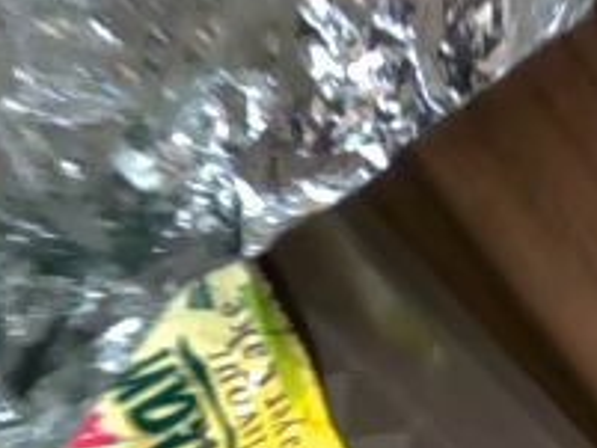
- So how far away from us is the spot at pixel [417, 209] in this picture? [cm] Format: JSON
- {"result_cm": 16.6}
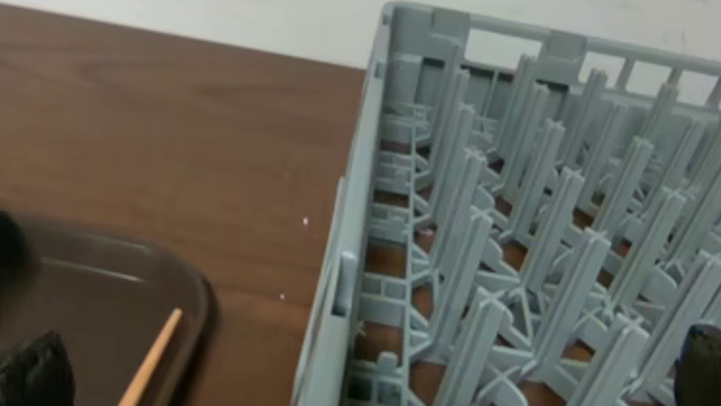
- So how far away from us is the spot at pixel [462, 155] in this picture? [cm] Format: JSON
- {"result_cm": 35.3}
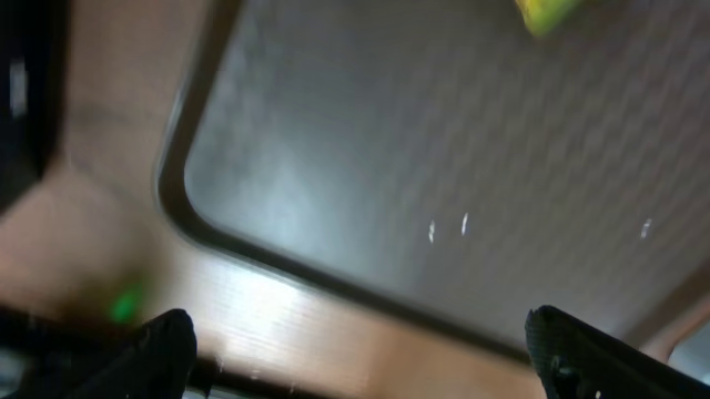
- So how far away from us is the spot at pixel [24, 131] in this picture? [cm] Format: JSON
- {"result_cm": 19.9}
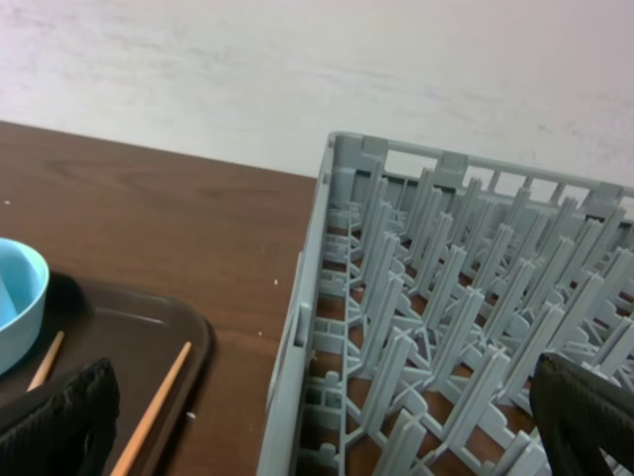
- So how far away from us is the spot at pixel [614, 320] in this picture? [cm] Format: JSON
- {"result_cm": 41.3}
